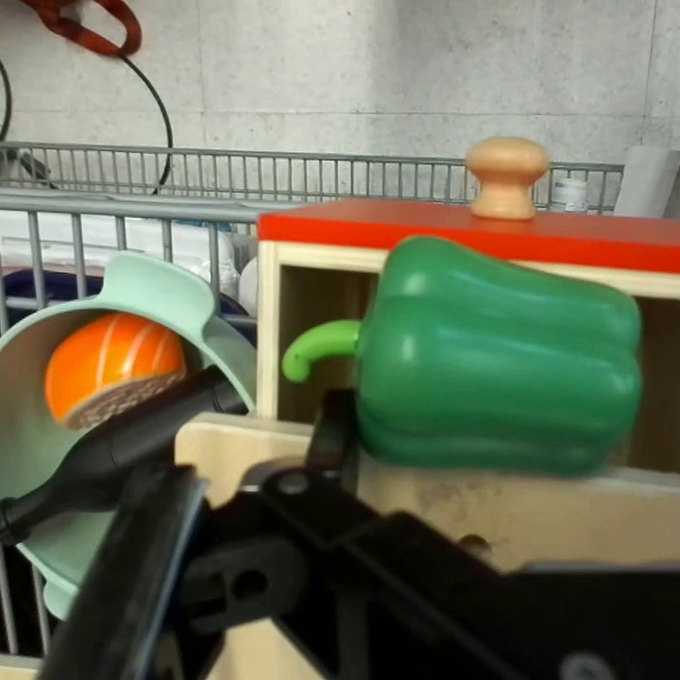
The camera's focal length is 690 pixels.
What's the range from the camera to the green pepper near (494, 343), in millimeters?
Around 135 mm
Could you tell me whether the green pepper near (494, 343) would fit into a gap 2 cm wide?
No
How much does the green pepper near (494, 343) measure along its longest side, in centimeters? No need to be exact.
Around 7 cm
